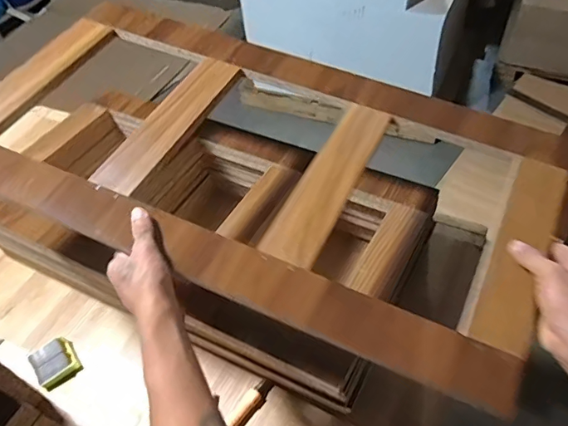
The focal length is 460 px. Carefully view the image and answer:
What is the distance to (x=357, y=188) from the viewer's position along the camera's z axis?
802 millimetres

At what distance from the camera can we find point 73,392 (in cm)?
75.6

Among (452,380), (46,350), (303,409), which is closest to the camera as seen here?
(452,380)

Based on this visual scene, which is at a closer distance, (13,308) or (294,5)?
(13,308)

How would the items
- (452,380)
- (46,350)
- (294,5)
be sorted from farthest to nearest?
(294,5)
(46,350)
(452,380)

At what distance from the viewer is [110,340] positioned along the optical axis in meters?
0.823

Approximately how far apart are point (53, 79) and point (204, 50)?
240mm

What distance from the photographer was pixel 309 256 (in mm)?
514

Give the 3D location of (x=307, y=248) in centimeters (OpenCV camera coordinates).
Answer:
(2.7, 4.1, 51.9)

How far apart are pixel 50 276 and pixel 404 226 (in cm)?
68.1

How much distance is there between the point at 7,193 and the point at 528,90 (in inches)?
101.69

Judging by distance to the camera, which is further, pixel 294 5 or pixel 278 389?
pixel 294 5

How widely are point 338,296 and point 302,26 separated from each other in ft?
6.843

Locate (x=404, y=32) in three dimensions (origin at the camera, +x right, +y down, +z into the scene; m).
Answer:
(0.562, -0.822, 2.203)

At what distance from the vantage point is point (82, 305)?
871mm

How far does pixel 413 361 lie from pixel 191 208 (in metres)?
0.657

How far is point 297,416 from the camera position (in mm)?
684

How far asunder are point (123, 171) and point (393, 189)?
428mm

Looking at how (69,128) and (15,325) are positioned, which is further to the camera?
(69,128)

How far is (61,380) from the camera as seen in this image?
0.764 metres

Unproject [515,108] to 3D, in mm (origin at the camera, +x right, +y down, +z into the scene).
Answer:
(1234, -550, 2468)

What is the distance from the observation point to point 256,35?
240.7 centimetres

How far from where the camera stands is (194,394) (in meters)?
0.396
